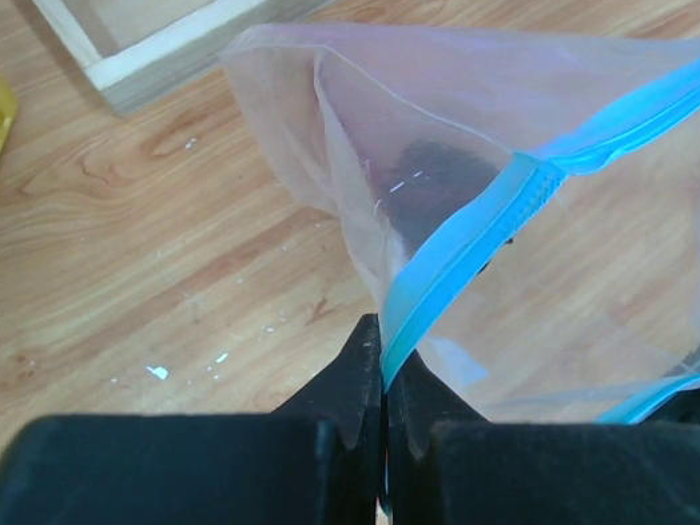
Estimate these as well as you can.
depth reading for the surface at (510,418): 39.9 centimetres
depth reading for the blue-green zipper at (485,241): 10.3 centimetres
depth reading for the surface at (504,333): 40.3 centimetres
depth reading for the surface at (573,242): 41.8 centimetres
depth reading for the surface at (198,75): 37.4 centimetres
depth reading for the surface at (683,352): 42.9 centimetres
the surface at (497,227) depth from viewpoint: 10.2 centimetres
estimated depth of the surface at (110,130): 36.7 centimetres
